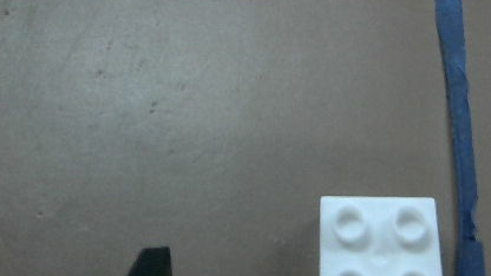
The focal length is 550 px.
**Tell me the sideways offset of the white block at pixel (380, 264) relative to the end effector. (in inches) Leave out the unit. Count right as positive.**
0.4

